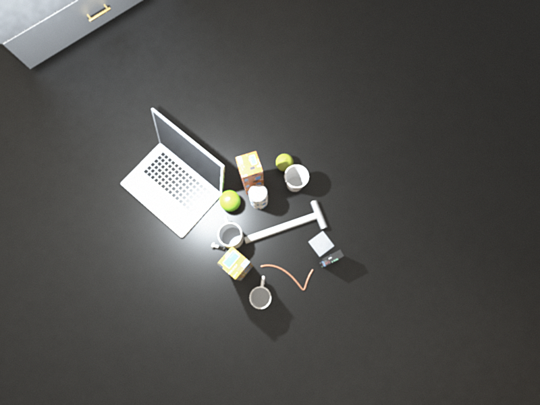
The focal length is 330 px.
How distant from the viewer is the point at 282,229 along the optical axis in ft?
4.027

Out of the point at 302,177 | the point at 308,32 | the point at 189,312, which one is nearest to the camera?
the point at 189,312

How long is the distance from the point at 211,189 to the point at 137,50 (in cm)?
73.3

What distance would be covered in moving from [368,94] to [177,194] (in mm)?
895

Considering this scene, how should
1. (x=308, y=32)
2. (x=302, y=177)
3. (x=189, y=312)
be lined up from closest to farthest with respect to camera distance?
(x=189, y=312) < (x=302, y=177) < (x=308, y=32)

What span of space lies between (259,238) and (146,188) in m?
0.485

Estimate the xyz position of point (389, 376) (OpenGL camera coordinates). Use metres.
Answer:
(0.409, -0.596, -1.125)

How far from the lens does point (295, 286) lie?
1198 mm

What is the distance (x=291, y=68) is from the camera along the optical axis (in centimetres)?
142.5

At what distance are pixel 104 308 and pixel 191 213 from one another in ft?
1.491

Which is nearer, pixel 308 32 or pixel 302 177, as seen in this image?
pixel 302 177

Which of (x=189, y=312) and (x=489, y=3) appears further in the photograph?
(x=489, y=3)

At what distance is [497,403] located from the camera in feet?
3.624

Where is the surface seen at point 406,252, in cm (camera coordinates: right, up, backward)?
(51.2, -18.8, -122.9)

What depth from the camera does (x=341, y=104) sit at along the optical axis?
4.534 feet

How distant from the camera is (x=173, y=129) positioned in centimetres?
113.8

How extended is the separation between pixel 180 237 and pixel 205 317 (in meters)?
0.306

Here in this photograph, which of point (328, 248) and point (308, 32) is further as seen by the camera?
point (308, 32)

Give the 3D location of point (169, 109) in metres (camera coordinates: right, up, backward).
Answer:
(-0.423, 0.389, -1.376)

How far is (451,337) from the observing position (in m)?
1.156

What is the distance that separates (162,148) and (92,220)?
38.5cm

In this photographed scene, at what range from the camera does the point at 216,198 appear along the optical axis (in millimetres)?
1268

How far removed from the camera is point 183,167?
130.0cm
